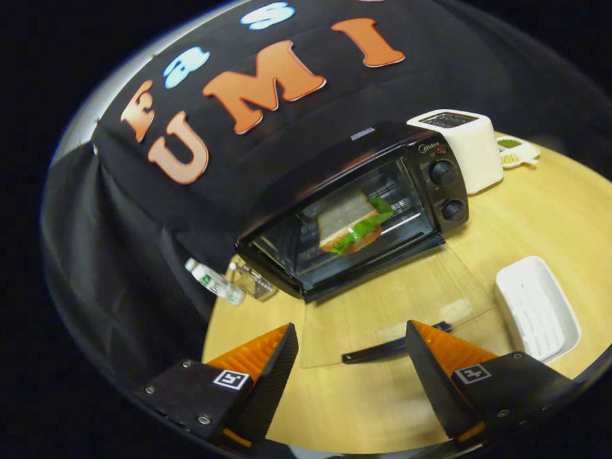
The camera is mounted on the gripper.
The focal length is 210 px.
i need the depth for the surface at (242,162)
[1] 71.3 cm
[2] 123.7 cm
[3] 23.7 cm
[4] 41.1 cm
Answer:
[1]
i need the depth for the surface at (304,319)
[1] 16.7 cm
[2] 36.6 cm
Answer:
[2]
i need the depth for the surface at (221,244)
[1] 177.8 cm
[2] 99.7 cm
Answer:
[2]
